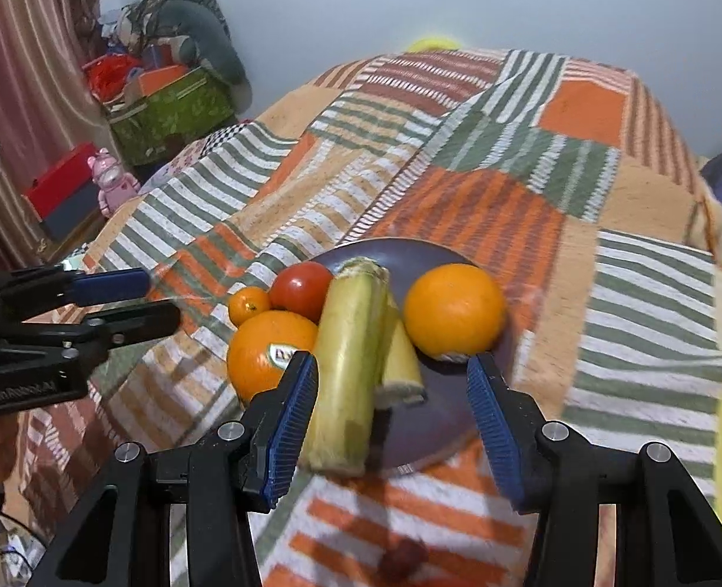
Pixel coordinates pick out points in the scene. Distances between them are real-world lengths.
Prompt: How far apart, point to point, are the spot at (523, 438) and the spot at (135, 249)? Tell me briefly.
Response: About 437 millimeters apart.

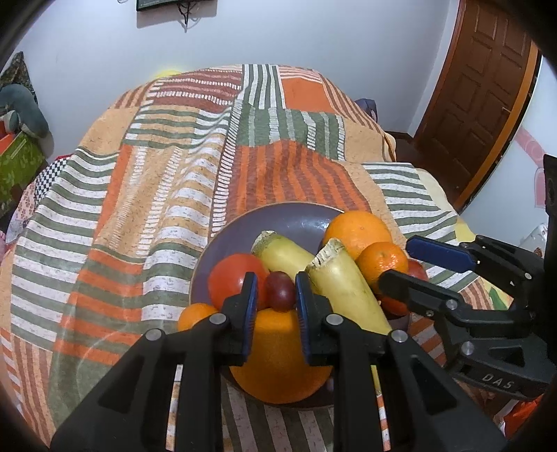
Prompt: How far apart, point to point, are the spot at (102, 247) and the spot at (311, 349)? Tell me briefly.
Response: About 208 millimeters apart.

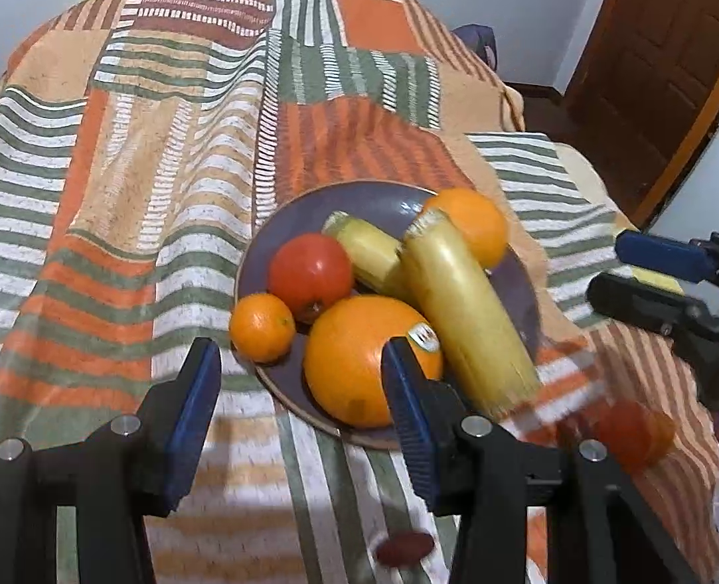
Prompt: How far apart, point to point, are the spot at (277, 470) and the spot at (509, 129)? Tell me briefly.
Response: About 537 millimeters apart.

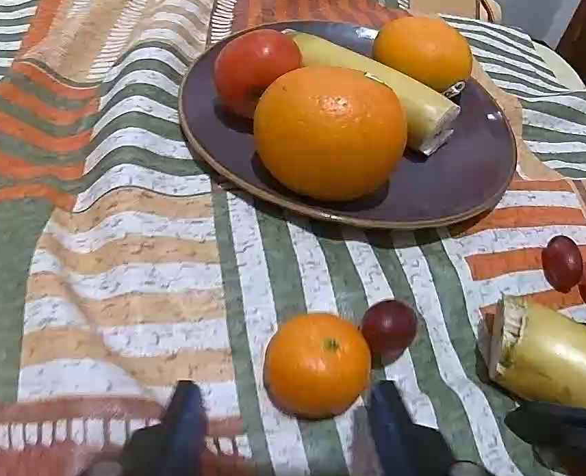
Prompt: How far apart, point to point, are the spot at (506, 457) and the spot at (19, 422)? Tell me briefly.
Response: About 169 millimeters apart.

